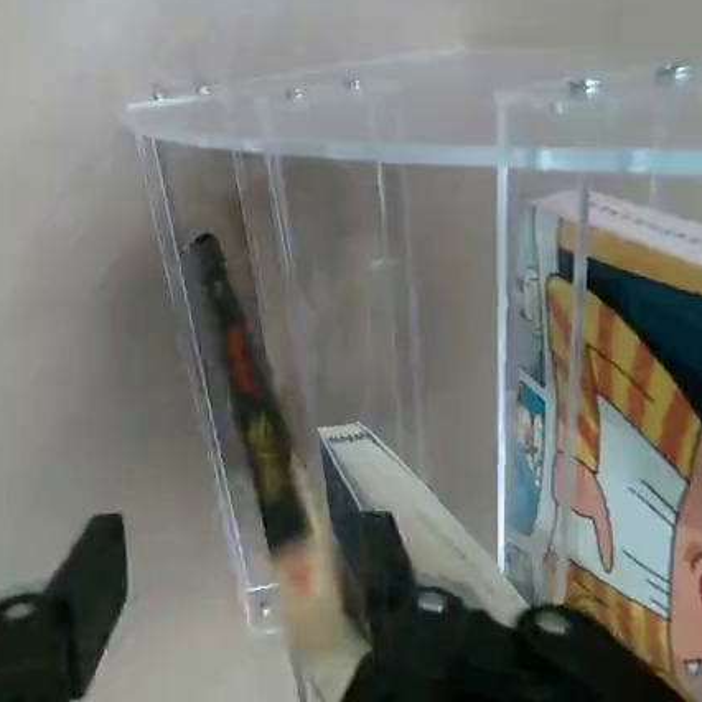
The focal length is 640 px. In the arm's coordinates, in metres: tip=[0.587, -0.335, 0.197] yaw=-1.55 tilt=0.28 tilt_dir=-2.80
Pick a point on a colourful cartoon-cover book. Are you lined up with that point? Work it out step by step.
Colourful cartoon-cover book: at (684, 533)
Going straight down, the gripper lands at: (233, 284)
Gap right in the image ≈ 0.085 m
Gap up in the image ≈ 0.020 m (measured parallel to the ground, though from here the point appears below the landing spot)
Image right, in the arm's axes = (cos(yaw), sin(yaw)) = (cos(-1.55), sin(-1.55)) = (0.021, -1.000)
Image up, in the arm's axes = (-sin(yaw), cos(yaw)) = (1.000, 0.021)
Move = gap right × image right + gap up × image up = 0.085 × (0.021, -1.000) + 0.020 × (1.000, 0.021) = (0.022, -0.085) m
Goal = tip + move = (0.587, -0.335) + (0.022, -0.085) = (0.609, -0.420) m
Distance to move = √(0.022² + (-0.085)²) = 0.088 m
Lined up (within 0.02 m)? 0.088 ≥ 0.02, so no
